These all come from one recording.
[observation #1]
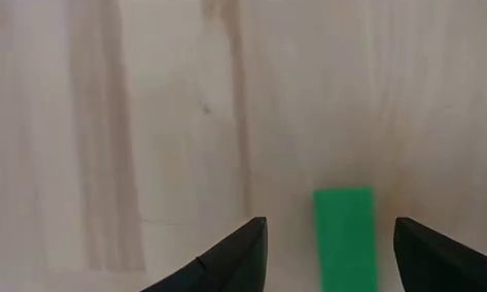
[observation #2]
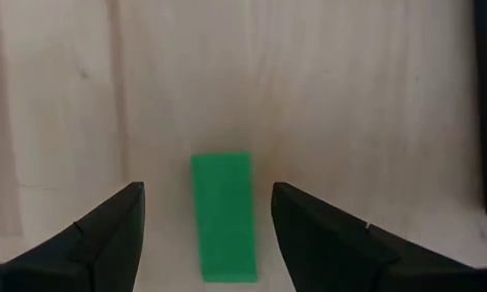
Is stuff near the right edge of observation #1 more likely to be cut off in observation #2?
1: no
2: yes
1: no

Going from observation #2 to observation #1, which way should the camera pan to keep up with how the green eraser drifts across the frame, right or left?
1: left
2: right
2: right

